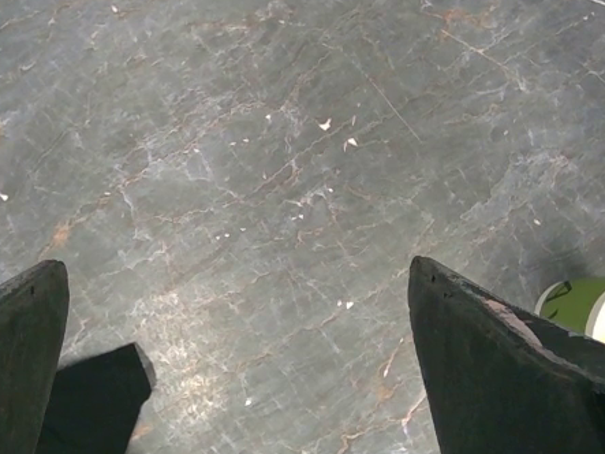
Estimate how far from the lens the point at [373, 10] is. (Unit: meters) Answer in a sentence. The depth of the point at [373, 10] is 0.481 meters.
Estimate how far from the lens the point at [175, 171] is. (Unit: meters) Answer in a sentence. The depth of the point at [175, 171] is 0.469 meters.
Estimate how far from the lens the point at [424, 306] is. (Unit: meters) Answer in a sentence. The depth of the point at [424, 306] is 0.139 meters.
